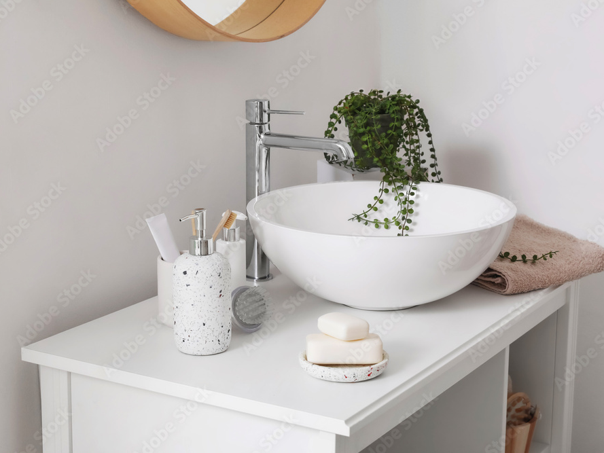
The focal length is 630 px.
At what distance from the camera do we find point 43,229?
90 cm

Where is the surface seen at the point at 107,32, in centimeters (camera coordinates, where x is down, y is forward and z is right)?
(-29, 96, -29)

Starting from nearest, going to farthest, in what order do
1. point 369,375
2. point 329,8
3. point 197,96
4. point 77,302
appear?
1. point 369,375
2. point 77,302
3. point 197,96
4. point 329,8

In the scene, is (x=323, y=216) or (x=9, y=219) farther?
(x=323, y=216)

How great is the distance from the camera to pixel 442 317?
95cm

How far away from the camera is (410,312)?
3.21 feet

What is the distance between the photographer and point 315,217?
3.87 ft

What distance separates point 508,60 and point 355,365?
1.05 m

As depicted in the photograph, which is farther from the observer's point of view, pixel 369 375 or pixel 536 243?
pixel 536 243

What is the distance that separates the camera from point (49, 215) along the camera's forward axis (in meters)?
0.90

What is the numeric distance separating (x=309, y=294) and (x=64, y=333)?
0.39m

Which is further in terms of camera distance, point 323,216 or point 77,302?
point 323,216

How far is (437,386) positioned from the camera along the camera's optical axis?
805 millimetres

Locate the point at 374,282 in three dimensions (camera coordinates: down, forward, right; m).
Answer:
(0.08, 0.89, 0.10)

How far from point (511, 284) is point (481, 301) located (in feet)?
0.19

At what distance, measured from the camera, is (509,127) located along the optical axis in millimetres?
1547

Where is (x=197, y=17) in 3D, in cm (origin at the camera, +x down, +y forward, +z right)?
(-32, 98, -16)

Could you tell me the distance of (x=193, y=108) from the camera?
113cm

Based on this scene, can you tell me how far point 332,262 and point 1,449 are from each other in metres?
0.52

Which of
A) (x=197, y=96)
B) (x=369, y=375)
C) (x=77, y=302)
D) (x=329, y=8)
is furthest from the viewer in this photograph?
(x=329, y=8)

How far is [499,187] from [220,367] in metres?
1.04

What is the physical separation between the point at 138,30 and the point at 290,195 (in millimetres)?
375

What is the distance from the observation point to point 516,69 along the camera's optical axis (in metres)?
1.51
